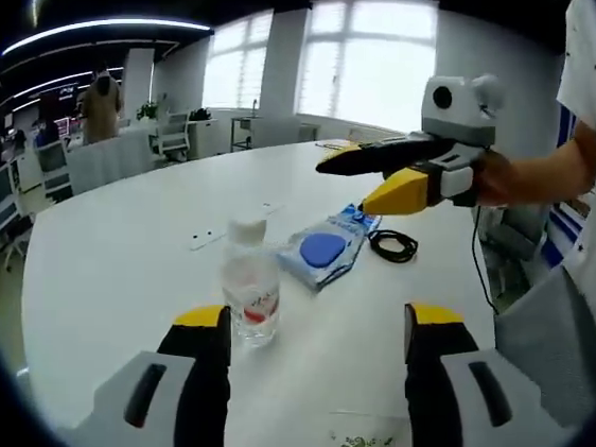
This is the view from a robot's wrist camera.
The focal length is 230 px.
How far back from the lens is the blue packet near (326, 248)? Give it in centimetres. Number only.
43.6
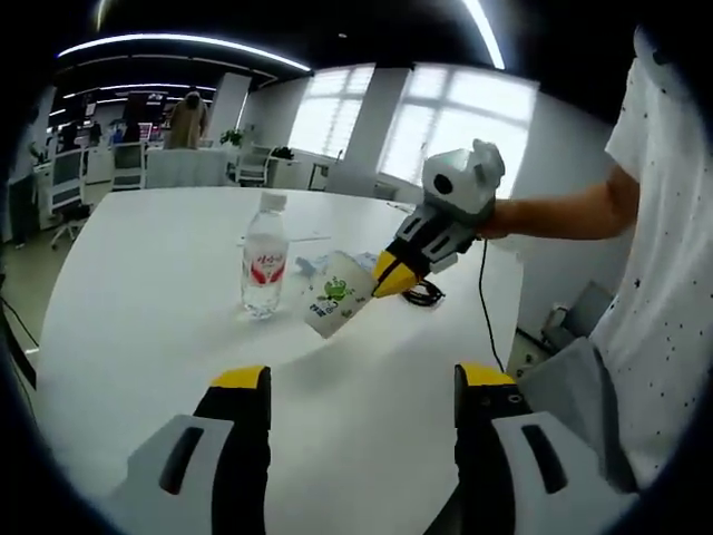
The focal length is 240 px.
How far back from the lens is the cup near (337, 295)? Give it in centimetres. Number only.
23.0
